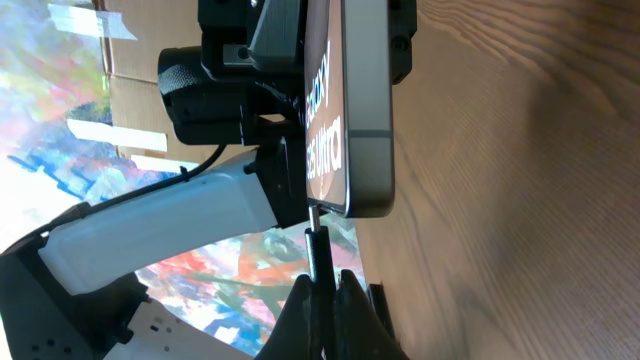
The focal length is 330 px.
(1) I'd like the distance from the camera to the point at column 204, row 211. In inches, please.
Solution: 9.8
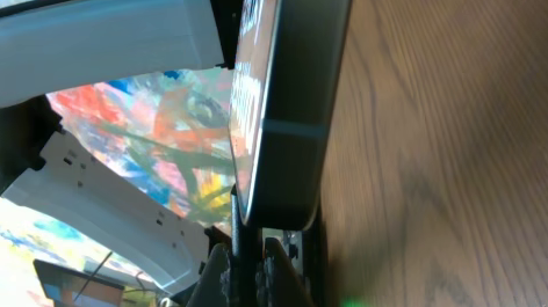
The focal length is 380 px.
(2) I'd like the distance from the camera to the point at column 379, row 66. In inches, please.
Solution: 19.1
